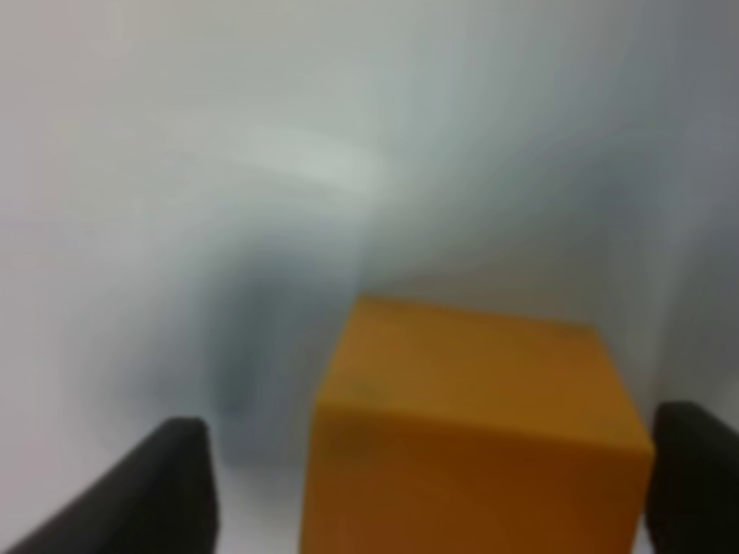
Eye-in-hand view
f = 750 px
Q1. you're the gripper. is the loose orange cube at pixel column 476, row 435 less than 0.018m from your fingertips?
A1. no

